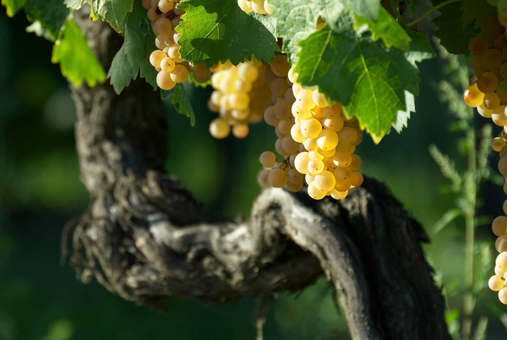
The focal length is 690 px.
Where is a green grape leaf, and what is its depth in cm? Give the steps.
Location: (361, 72)
Edge pixels: (300, 41), (416, 94)
Span in pixels = sqrt((416 - 300)^2 + (94 - 41)^2) = 128 px
True span ≈ 8.9 cm
Distance = focal length * true span / span in pixels = 690 * 8.9 / 128 = 48.0 cm
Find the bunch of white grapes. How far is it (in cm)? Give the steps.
Location: (308, 138)
Edge pixels: (273, 58), (336, 198)
Span in pixels = sqrt((336 - 273)^2 + (198 - 58)^2) = 154 px
True span ≈ 12.2 cm
Distance = focal length * true span / span in pixels = 690 * 12.2 / 154 = 54.7 cm
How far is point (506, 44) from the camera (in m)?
0.518
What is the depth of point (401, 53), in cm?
47.9
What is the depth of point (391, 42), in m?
0.465
